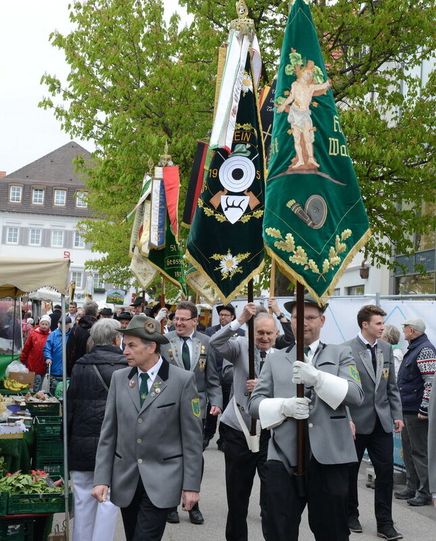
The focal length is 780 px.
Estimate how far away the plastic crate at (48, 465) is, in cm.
828.9
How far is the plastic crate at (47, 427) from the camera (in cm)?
836.7
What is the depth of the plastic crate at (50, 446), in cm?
830.5
